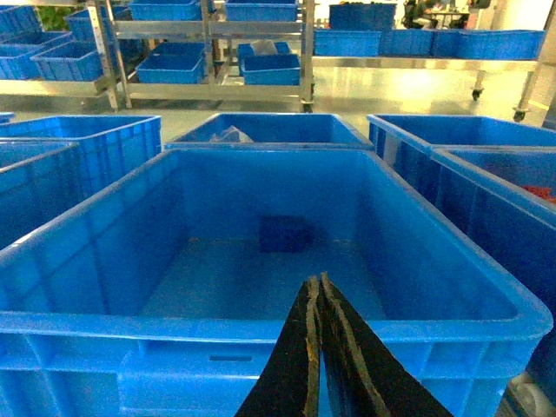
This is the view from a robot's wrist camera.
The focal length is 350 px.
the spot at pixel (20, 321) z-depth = 16.3 cm.
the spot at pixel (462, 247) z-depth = 24.6 cm.
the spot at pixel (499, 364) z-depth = 17.4 cm.
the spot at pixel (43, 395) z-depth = 18.5 cm.
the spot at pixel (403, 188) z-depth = 37.1 cm.
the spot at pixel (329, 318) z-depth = 9.1 cm.
